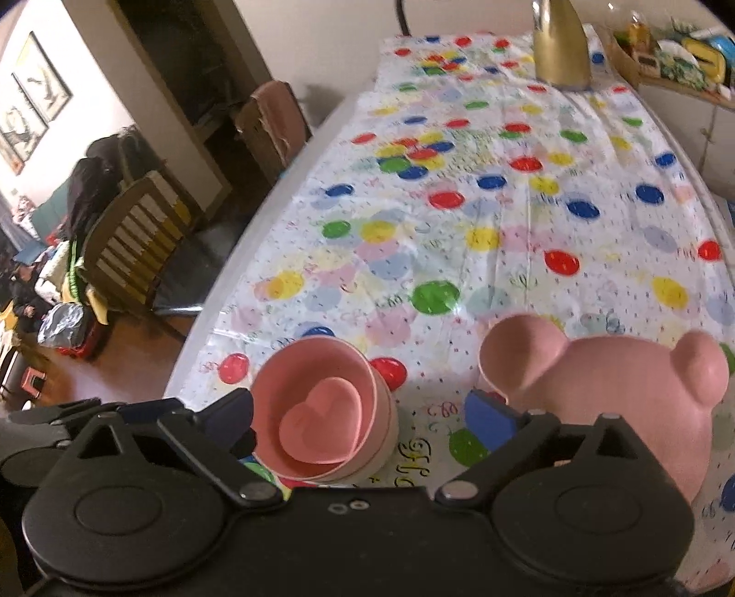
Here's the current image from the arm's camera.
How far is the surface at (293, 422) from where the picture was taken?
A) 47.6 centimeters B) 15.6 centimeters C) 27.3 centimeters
C)
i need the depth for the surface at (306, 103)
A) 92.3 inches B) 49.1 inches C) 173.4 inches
B)
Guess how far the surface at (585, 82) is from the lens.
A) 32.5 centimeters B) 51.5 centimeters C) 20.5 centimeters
B)
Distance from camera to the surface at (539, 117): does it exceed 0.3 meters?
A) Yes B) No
A)
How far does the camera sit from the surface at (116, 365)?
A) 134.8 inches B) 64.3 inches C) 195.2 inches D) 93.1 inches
B)
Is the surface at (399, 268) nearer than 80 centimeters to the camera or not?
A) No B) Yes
B)
